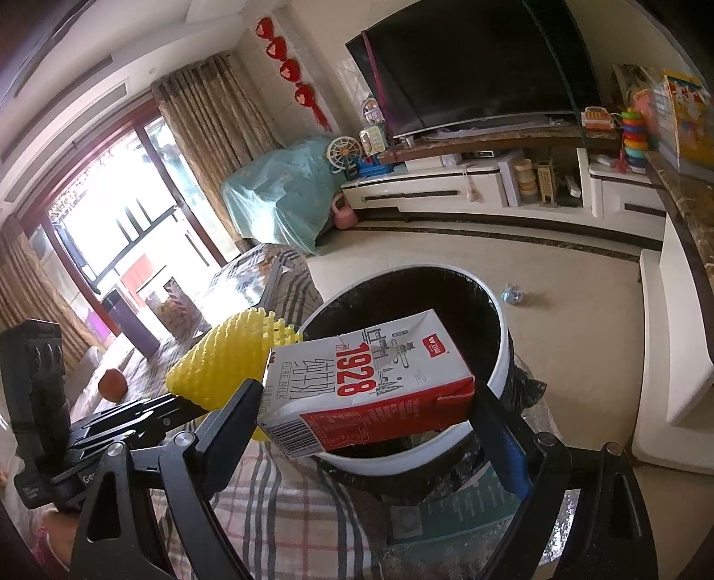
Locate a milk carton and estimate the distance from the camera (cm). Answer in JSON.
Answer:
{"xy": [370, 374], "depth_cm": 10.4}

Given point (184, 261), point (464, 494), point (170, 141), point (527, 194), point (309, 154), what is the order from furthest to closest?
point (184, 261) → point (170, 141) → point (309, 154) → point (527, 194) → point (464, 494)

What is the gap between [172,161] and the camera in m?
2.137

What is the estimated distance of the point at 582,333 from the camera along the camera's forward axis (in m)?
0.603

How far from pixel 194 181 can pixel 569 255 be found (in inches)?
116.38

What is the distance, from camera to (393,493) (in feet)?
0.484

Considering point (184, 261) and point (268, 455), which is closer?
point (268, 455)

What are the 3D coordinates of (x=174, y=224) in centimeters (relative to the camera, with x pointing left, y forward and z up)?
(270.5, 314.2, 118.2)

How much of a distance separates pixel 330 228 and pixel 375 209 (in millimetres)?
405

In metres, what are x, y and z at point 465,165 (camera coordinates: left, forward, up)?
(-0.479, 1.107, 0.663)

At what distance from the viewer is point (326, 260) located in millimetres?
1722

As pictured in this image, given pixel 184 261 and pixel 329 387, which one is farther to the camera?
pixel 184 261

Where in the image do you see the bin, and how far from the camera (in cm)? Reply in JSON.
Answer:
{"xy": [500, 357], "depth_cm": 15.6}

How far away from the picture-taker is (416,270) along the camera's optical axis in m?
0.270

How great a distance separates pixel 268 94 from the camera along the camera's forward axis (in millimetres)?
2014

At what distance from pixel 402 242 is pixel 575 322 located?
1.011 meters

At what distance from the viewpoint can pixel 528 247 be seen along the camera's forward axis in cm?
97.6

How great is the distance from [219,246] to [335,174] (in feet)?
4.901

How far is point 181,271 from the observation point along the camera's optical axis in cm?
333.9
